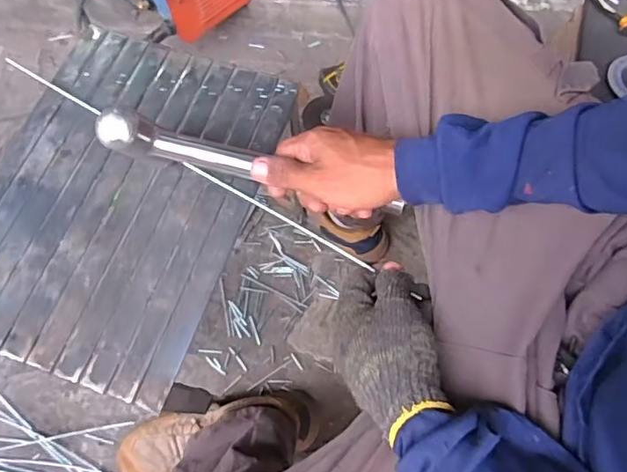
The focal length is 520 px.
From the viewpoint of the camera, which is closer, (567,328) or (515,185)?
(515,185)

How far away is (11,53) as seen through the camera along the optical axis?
1031 millimetres

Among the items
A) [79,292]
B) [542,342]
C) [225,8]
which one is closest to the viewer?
[542,342]

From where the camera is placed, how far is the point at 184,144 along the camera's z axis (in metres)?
0.46

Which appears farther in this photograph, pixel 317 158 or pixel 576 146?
pixel 317 158

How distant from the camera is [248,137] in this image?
524 mm

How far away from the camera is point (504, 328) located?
39.4 cm

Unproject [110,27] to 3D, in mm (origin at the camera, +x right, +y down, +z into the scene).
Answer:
(-403, -415, 1007)

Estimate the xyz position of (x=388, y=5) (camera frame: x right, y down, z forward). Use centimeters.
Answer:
(6.9, -21.4, 46.4)

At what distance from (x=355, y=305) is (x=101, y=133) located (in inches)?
9.90

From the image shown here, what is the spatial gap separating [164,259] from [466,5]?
35.6 cm

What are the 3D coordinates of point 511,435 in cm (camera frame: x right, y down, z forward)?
(13.6, 13.6, 36.1)

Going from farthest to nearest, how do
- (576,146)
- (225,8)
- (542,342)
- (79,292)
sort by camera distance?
(225,8)
(79,292)
(542,342)
(576,146)

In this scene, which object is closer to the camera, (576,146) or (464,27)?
(576,146)

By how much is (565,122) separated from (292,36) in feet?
2.53

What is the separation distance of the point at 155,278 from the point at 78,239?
3.35 inches

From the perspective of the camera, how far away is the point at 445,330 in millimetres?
418

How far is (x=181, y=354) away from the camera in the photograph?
1.486 ft

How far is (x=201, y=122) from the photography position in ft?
1.74

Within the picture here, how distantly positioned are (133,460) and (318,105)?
0.62m

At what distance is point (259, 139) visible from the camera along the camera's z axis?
0.52 meters

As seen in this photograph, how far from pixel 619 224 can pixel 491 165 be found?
129 millimetres

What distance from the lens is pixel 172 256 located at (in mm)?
480
